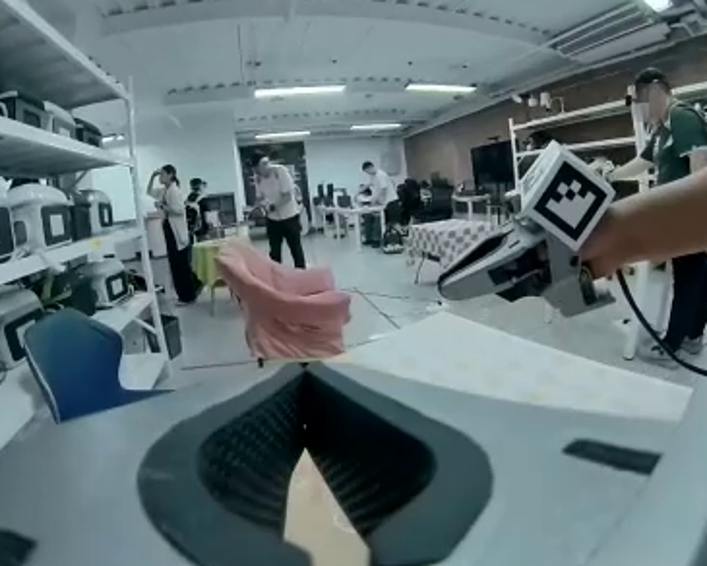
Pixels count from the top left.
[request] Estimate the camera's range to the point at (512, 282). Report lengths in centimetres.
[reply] The point at (512, 282) sits about 29.8 centimetres away.
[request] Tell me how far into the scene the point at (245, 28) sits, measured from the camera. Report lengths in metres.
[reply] It's roughly 2.062 metres from the lens.
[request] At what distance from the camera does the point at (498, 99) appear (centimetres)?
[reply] Roughly 437.3 centimetres.
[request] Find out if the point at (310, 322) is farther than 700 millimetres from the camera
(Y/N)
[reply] Y
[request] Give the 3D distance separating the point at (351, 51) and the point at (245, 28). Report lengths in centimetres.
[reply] About 146.5 centimetres, straight-line.
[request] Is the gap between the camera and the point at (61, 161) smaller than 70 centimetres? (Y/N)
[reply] N
